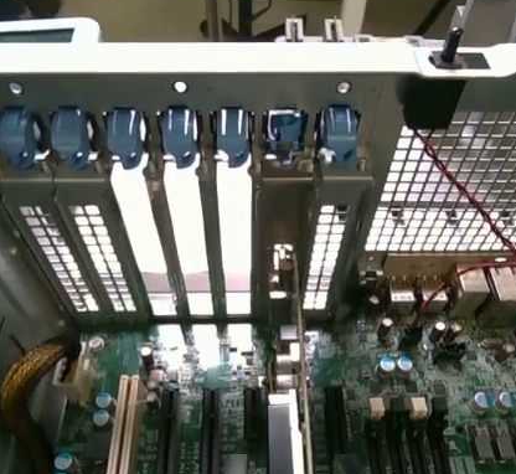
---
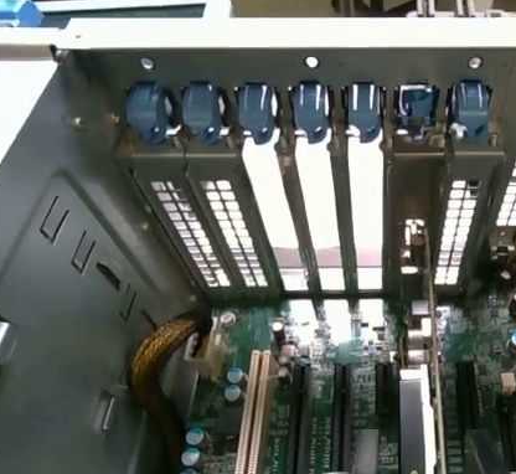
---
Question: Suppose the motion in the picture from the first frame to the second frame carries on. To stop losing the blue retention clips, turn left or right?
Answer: right

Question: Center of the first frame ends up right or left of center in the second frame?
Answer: right

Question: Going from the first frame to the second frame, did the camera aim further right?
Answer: no

